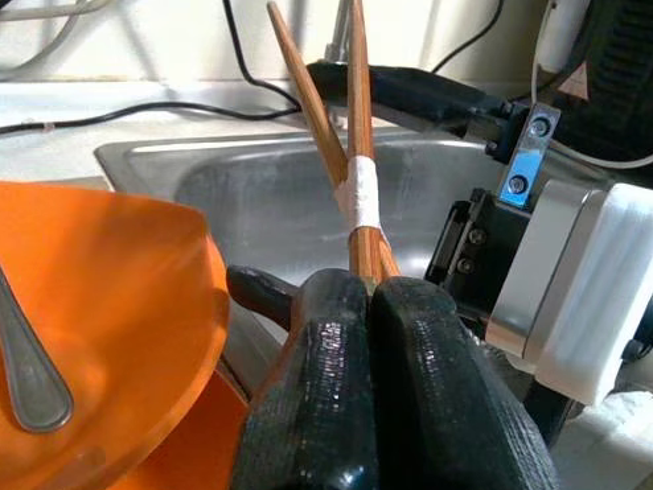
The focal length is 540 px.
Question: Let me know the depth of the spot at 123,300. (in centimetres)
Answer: 25 centimetres

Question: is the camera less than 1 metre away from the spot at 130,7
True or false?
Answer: True

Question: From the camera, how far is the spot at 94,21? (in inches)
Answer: 19 inches

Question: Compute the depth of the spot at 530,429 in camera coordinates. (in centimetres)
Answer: 6 centimetres

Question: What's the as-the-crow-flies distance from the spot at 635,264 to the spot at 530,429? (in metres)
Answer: 0.10 metres

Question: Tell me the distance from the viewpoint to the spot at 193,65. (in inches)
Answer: 22 inches

